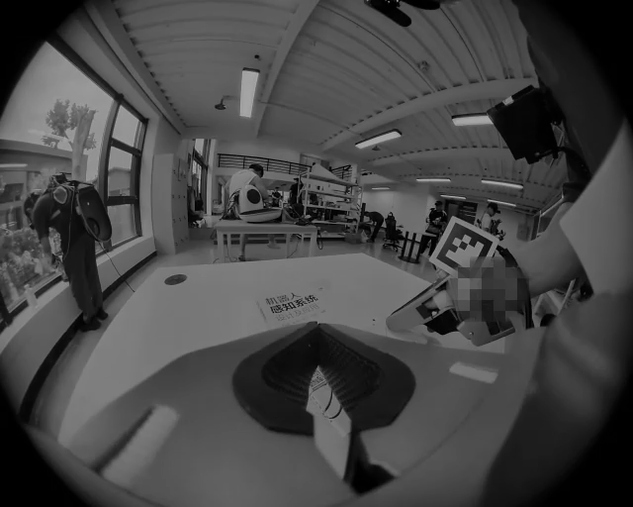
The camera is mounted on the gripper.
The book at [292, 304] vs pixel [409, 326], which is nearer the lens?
Closer: pixel [409, 326]

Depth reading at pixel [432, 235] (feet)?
That's 10 ft.

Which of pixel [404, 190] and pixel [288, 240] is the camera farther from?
Pixel [404, 190] sits farther back.

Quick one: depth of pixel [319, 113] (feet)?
8 ft or so.

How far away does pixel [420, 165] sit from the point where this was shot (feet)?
I'd say 13 ft.

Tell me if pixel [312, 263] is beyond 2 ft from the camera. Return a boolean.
false

